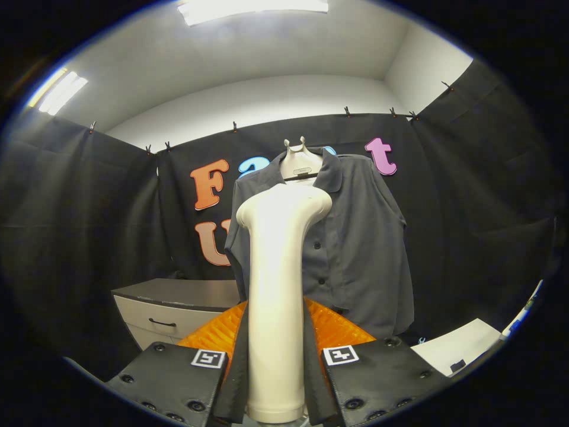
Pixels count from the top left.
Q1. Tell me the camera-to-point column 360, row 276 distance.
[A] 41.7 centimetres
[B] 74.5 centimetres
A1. A

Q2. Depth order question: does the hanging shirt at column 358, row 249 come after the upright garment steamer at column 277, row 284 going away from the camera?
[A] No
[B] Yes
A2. B

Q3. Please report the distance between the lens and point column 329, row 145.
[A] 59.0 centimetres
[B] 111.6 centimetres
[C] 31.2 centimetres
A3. B

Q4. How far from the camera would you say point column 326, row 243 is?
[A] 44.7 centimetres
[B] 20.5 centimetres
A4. A

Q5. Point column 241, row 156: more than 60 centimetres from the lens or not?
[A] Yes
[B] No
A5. A

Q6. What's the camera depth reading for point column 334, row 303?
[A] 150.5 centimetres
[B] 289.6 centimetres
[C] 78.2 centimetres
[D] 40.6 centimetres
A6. D

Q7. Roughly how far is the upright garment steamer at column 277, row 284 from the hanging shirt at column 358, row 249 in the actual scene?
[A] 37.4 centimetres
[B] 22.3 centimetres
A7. A

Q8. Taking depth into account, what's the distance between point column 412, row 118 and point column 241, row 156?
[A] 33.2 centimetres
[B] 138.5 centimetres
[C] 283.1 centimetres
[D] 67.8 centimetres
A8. B

